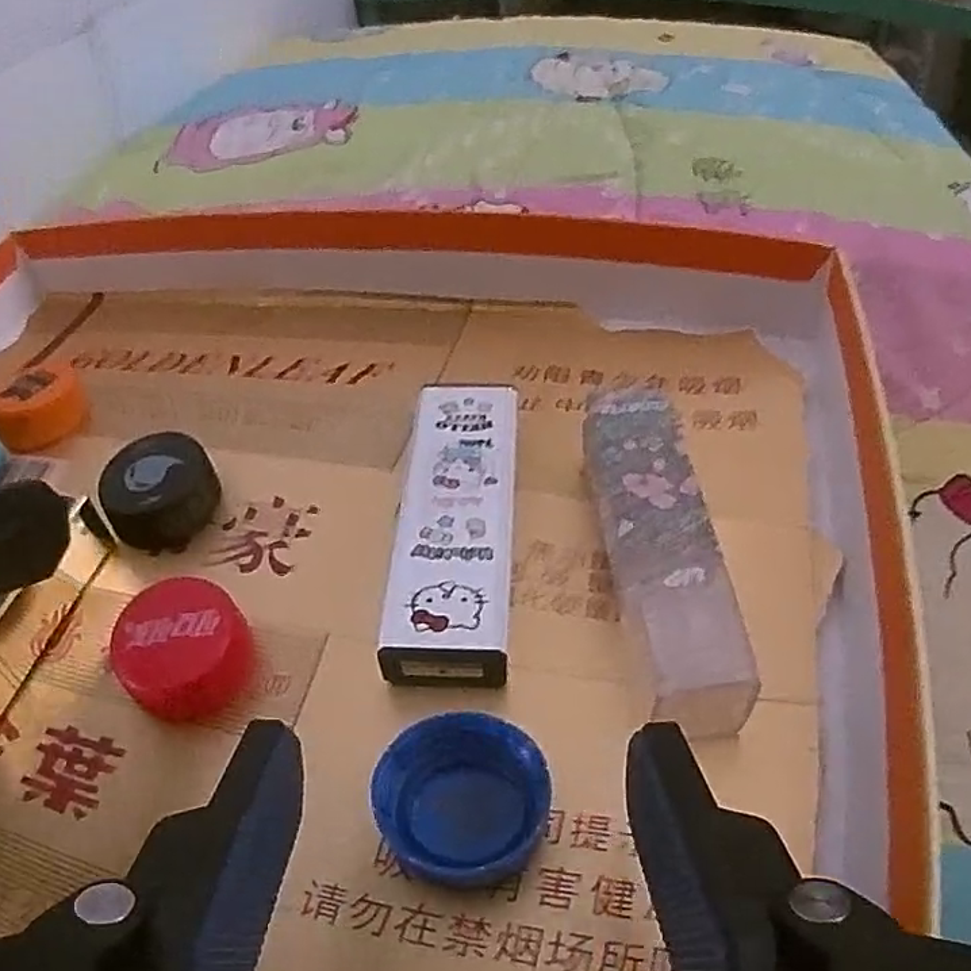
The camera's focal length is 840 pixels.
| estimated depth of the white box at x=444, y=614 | 16 centimetres |
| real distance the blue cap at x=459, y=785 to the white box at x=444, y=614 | 3 centimetres |
